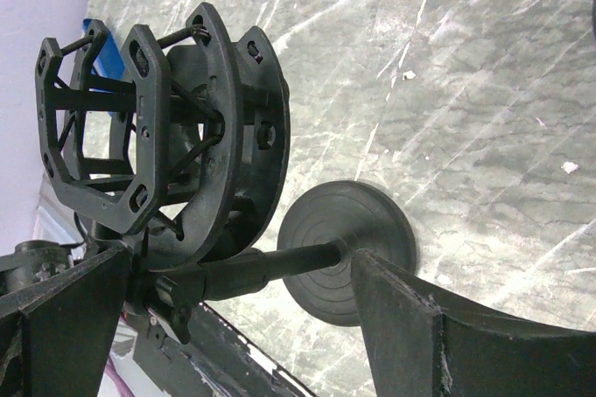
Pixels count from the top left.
Question: Does the pole at pixel 289,261 fall short of being as close to the camera as the cradle at pixel 157,131?
Answer: yes

Question: Which side of the pole at pixel 289,261 is the midpoint between the cradle at pixel 157,131 and the pole at pixel 289,261, left or right?
Answer: left

Question: The arm sets a ruler down so it separates the cradle at pixel 157,131 from the pole at pixel 289,261. Which side of the ruler is the pole at pixel 289,261 on in the image, right or left?
Answer: right

Question: In a depth map coloured red for near and blue for far, would the cradle at pixel 157,131 be bluer than the pole at pixel 289,261?
Answer: no

